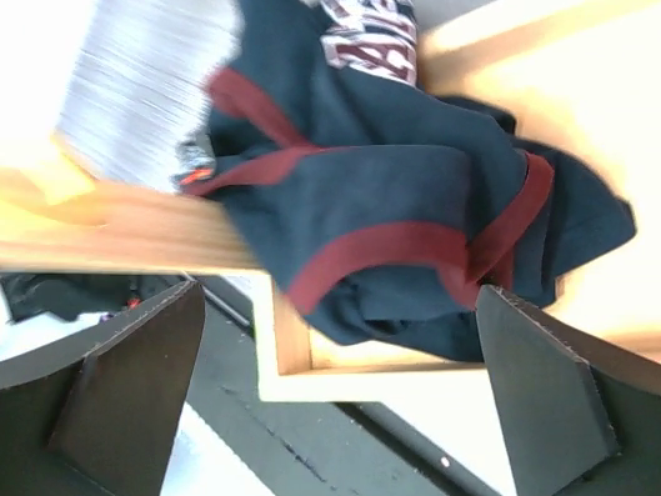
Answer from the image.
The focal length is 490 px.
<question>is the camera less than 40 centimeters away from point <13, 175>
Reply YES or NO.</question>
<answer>YES</answer>
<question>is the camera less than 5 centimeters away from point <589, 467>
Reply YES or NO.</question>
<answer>NO</answer>
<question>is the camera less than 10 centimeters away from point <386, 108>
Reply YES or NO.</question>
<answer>NO</answer>
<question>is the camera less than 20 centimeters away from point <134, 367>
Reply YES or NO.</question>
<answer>YES</answer>
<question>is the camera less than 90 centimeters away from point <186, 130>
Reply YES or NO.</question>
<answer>YES</answer>
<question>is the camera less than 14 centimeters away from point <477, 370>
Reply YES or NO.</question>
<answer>NO</answer>
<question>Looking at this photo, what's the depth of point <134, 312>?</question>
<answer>about 11.6 centimeters</answer>
